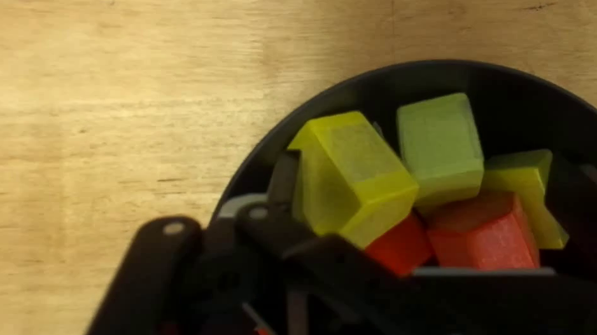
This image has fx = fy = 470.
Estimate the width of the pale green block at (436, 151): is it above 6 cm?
No.
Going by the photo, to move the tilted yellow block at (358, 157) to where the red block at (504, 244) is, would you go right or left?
Right.
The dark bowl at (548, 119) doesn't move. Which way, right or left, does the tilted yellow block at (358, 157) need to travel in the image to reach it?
Right.
